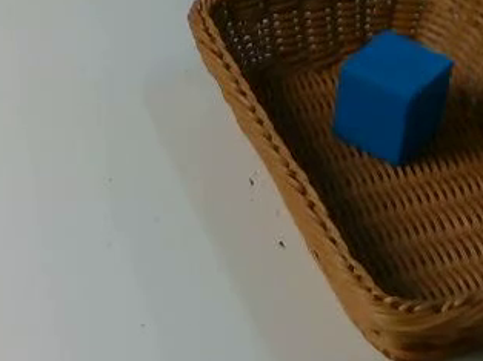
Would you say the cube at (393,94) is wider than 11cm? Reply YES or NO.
NO

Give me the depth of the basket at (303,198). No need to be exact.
48cm

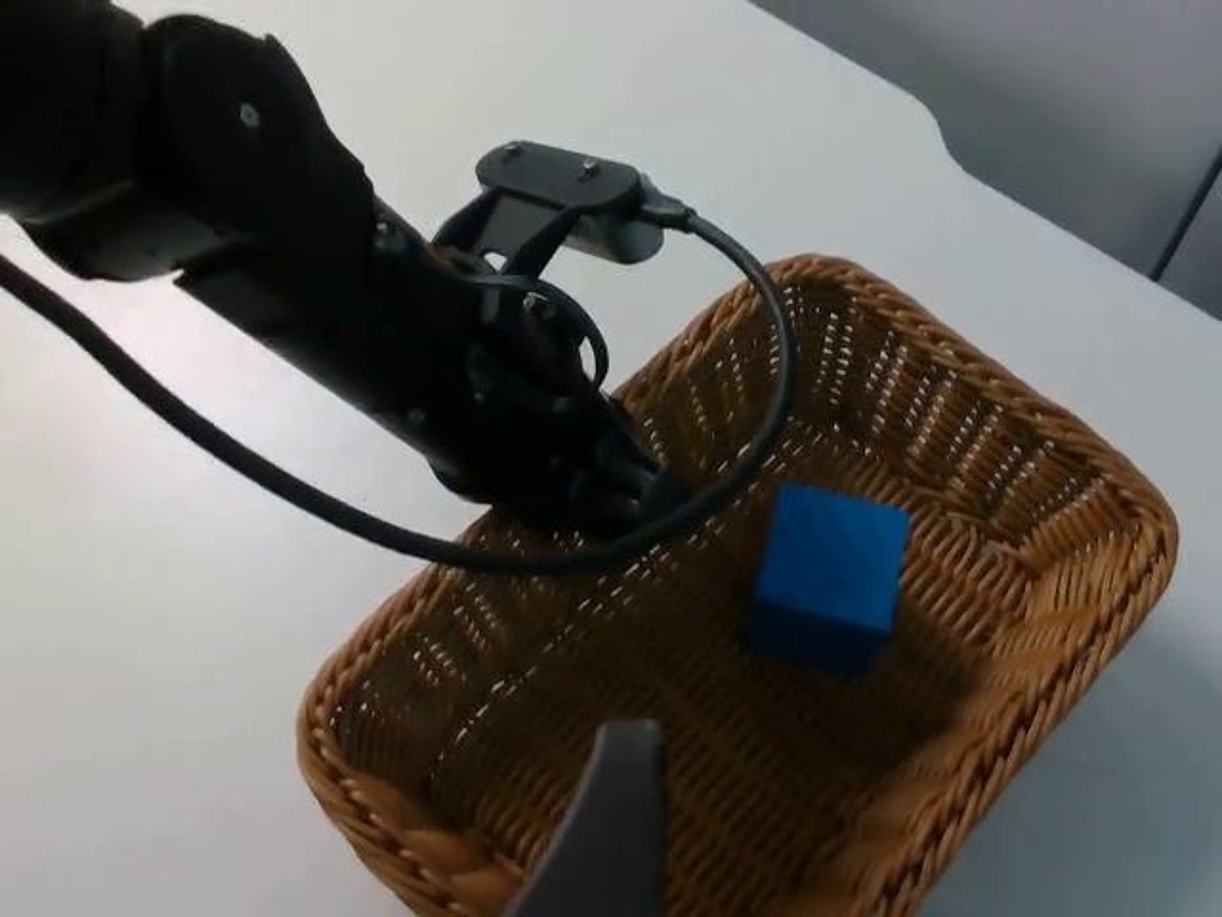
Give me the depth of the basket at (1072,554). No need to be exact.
46cm

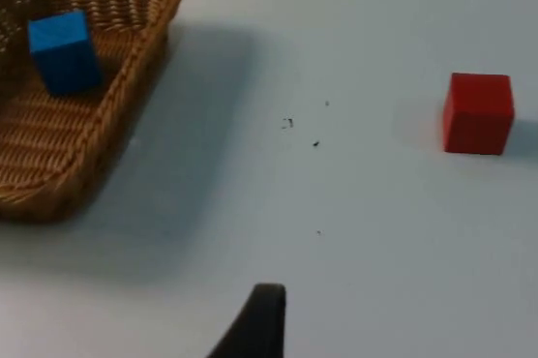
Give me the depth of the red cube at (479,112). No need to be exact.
48cm

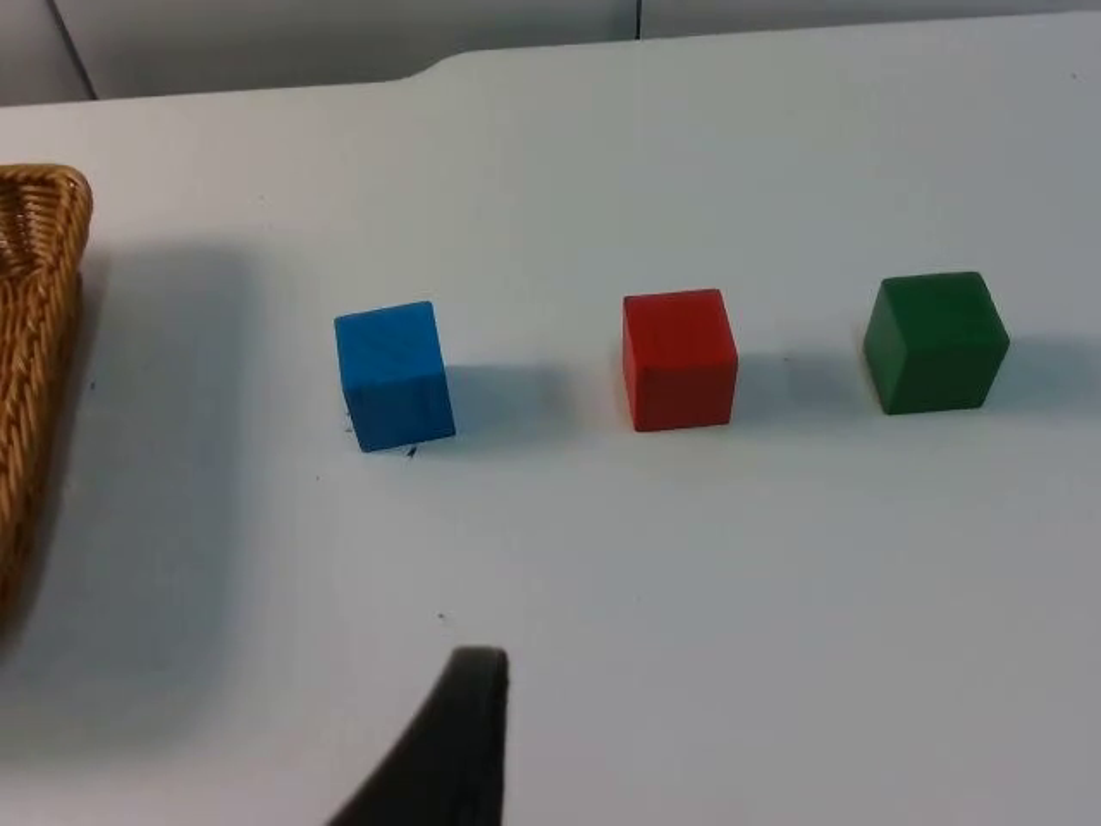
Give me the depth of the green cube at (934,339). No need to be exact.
48cm

